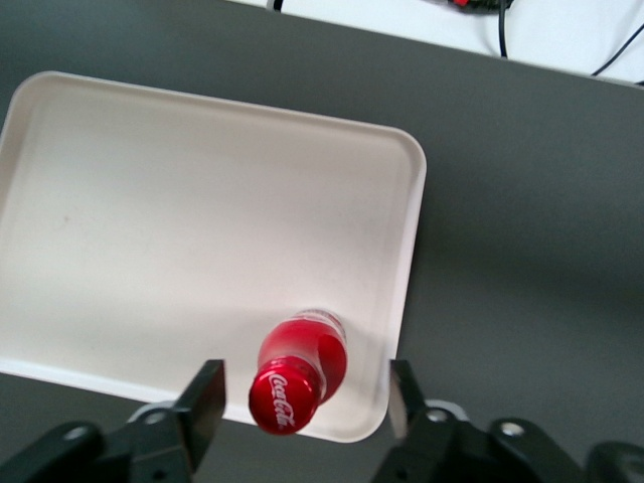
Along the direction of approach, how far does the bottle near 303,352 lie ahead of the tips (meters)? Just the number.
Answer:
0.029
